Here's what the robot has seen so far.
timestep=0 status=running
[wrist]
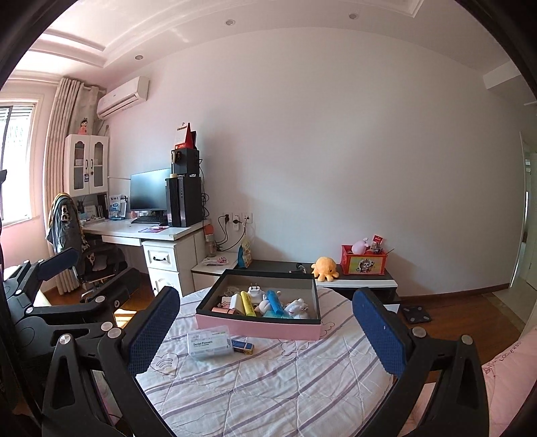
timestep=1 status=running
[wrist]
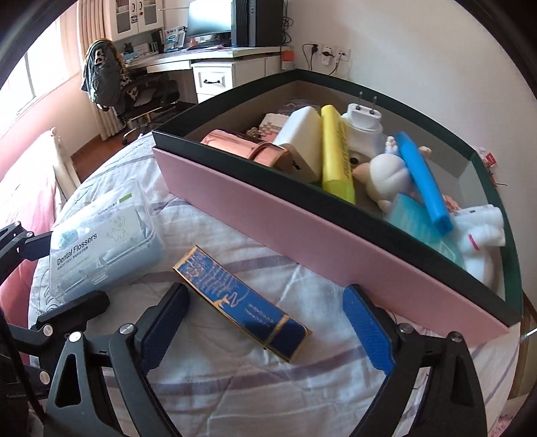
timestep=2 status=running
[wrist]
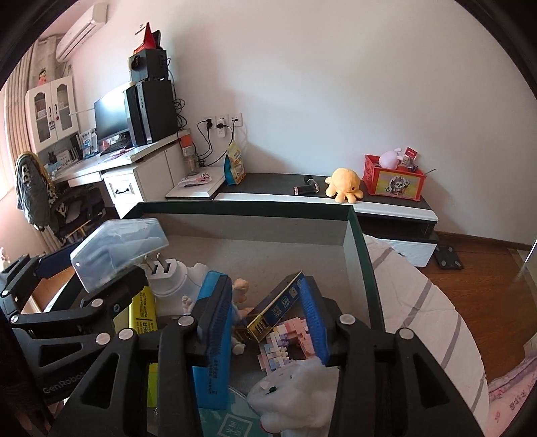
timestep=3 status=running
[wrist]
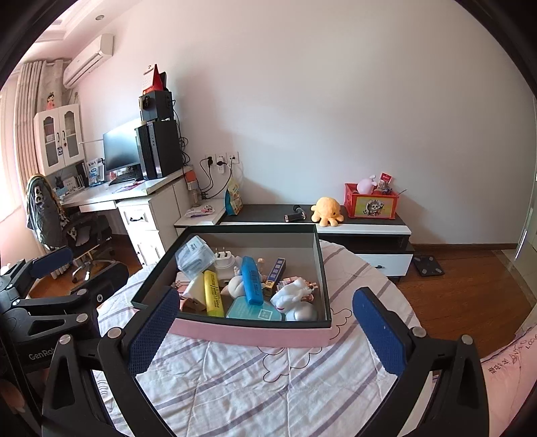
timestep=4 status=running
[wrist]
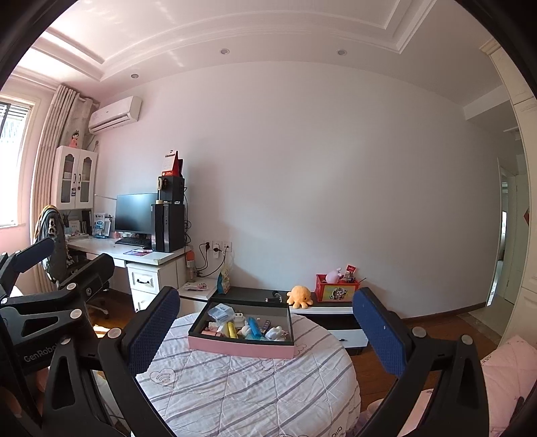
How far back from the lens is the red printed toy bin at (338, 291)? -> 1.47 meters
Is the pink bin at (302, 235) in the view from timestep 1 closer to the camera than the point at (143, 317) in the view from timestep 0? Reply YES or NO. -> NO
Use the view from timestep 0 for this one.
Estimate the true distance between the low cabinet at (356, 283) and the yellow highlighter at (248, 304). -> 1.03 meters
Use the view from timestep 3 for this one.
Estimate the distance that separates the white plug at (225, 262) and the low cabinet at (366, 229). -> 0.99 meters
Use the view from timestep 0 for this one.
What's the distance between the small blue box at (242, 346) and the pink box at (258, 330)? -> 0.05 meters
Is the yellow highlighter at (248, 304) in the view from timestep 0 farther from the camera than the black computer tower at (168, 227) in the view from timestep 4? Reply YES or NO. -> NO
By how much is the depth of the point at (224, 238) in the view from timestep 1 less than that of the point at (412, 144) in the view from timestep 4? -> 1.38 meters
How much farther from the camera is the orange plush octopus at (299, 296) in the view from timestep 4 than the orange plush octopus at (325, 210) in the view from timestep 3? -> 0.28 meters
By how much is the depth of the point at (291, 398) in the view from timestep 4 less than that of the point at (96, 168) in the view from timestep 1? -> 0.99 meters
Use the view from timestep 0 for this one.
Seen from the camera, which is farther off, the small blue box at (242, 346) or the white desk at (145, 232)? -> the white desk
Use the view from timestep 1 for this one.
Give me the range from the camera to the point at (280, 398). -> 0.08 meters
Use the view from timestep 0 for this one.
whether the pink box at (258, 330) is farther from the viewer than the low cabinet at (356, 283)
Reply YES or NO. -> NO
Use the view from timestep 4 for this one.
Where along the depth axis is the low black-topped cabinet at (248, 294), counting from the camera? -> 1.60 meters
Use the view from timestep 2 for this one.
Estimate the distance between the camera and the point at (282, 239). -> 0.25 meters
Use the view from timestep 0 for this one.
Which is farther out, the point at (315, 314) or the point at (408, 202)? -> the point at (408, 202)
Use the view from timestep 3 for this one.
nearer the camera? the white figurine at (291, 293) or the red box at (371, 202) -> the white figurine
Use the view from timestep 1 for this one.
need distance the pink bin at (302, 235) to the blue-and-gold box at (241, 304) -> 0.05 meters
